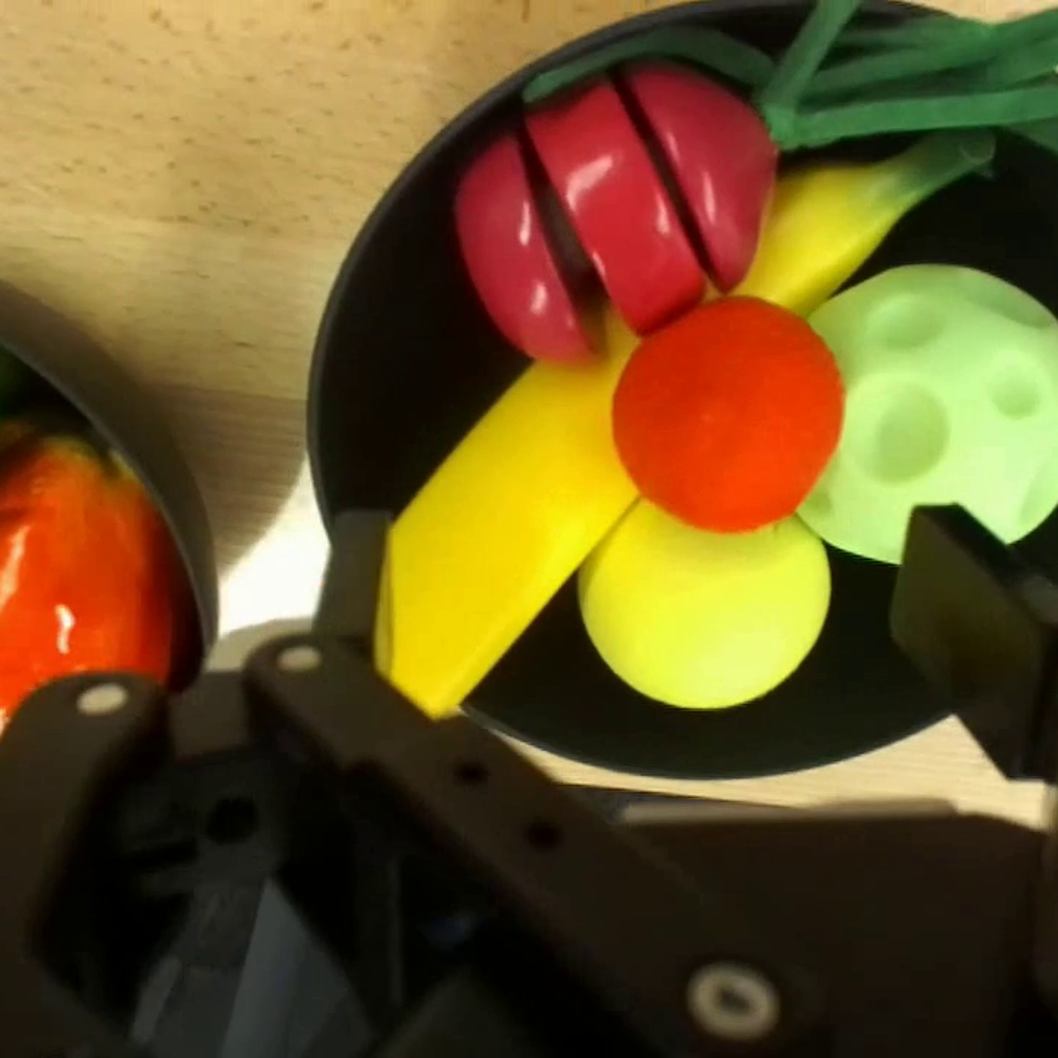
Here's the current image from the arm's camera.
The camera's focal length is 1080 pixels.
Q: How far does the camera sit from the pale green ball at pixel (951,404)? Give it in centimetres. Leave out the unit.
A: 21.8
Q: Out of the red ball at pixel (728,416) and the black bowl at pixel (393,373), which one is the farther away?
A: black bowl
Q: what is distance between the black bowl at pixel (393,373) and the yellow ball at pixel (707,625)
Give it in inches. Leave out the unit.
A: 3.7
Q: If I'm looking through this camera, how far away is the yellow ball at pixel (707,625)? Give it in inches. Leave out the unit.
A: 10.0
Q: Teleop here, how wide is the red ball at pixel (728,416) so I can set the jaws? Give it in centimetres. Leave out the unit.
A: 4.4
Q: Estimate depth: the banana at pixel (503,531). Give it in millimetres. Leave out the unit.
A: 231
